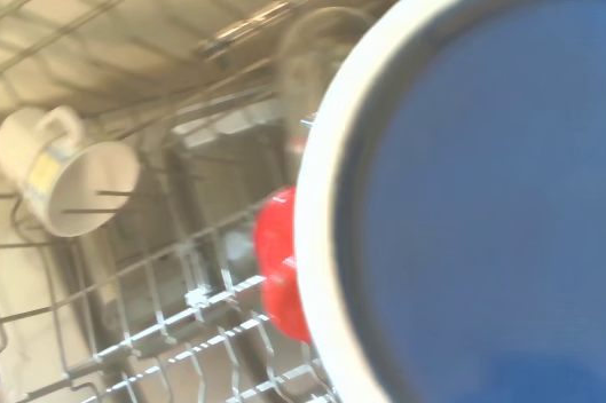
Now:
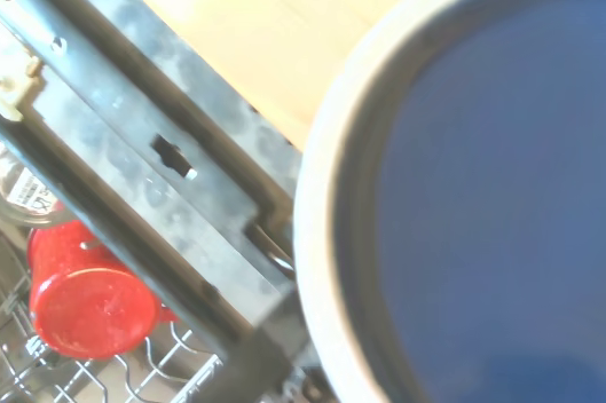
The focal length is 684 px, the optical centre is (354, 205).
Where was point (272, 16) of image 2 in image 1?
out of view
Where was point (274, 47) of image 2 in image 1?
out of view
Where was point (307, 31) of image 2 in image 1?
out of view
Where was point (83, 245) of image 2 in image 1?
hidden
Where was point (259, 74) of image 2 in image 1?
out of view
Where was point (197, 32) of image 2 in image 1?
out of view
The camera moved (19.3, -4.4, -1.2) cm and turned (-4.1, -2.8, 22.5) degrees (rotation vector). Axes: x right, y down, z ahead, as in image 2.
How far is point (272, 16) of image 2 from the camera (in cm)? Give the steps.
Match in image 1: out of view, so can't triangulate
Estimated depth ≈ 19.8 cm
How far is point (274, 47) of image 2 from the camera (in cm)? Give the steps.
Match in image 1: out of view, so can't triangulate
Estimated depth ≈ 19.8 cm
